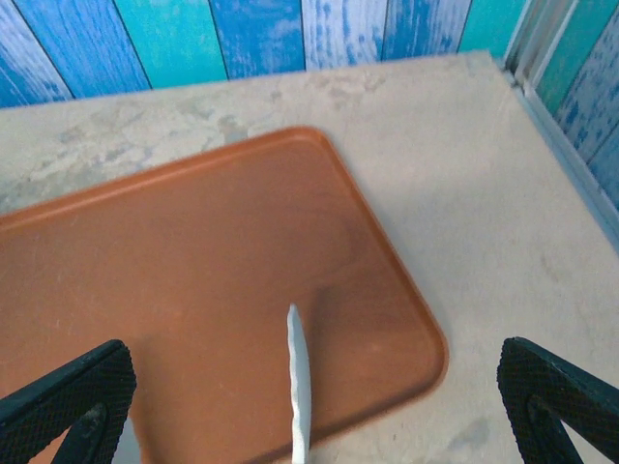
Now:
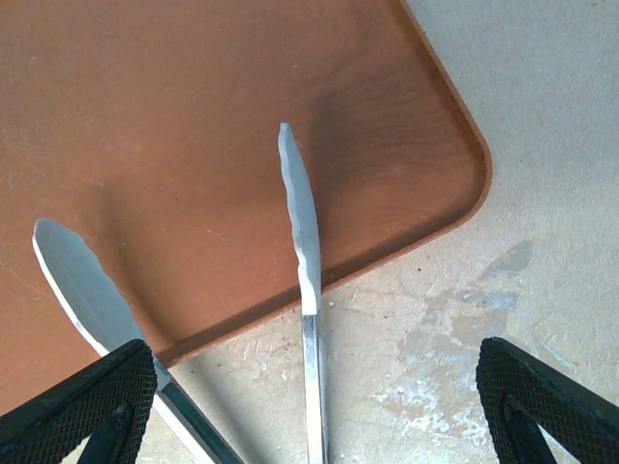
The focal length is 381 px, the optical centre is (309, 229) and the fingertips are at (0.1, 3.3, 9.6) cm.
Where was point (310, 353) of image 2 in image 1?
out of view
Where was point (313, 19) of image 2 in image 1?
[319, 234]
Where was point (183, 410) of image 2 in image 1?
out of view
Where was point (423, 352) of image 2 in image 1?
out of view
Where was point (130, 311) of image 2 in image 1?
[139, 454]
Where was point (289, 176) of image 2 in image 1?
[293, 343]
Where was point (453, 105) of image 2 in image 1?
[418, 302]
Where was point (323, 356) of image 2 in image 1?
out of view
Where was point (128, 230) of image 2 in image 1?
[153, 379]
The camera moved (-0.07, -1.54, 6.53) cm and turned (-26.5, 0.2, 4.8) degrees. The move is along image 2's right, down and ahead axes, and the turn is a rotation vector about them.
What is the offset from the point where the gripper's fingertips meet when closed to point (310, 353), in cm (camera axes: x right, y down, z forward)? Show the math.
Match in image 1: out of view, so can't triangulate
Depth ~ 19.5 cm
Right of the camera = (x - centre x) * depth / focal length = (310 - 309) * 19.5 / 381 = 0.1 cm
Down from the camera = (y - centre y) * depth / focal length = (353 - 229) * 19.5 / 381 = 6.3 cm
Offset = (right, down, depth) - fingertips = (0.1, 6.3, 19.5) - (0.1, 3.3, 9.6) = (0.0, 3.0, 9.9) cm
If I closed now, would that point be between the fingertips? no
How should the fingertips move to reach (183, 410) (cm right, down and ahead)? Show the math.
Match in image 1: out of view, so can't triangulate
Depth ~ 18.9 cm
Right of the camera = (x - centre x) * depth / focal length = (183 - 309) * 18.9 / 381 = -6.3 cm
Down from the camera = (y - centre y) * depth / focal length = (410 - 229) * 18.9 / 381 = 9.0 cm
Offset = (right, down, depth) - fingertips = (-6.3, 9.0, 18.9) - (0.1, 3.3, 9.6) = (-6.4, 5.7, 9.3) cm
If I closed now, would that point be between the fingertips? no
